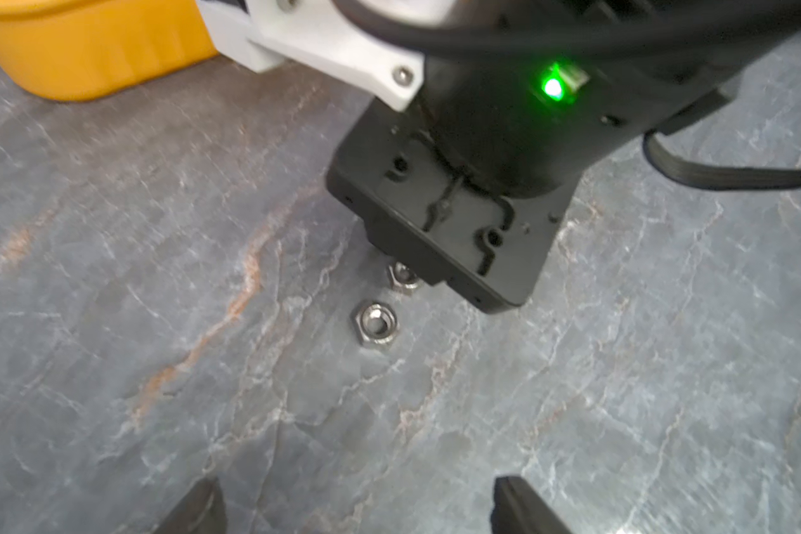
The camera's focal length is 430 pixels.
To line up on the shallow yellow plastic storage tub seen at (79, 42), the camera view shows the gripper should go up.
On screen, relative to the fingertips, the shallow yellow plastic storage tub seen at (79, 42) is higher.
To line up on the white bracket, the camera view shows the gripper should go up.
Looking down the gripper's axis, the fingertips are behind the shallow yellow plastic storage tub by 17 cm.
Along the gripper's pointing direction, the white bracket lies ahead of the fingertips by 7 cm.
